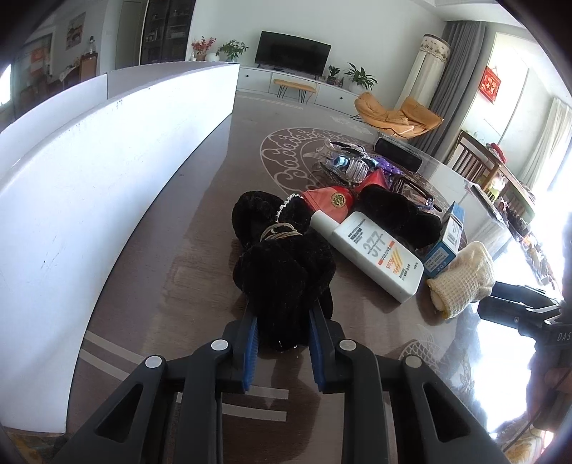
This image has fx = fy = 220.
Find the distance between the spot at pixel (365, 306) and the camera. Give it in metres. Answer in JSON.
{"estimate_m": 0.151}
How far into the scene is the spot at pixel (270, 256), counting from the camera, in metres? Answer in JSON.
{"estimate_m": 0.106}
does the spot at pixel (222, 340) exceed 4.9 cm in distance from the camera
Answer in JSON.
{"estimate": true}
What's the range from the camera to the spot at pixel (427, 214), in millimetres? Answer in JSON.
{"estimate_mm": 191}
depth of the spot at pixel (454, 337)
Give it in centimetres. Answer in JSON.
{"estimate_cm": 14.7}
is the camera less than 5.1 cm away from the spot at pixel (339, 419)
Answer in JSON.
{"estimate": false}
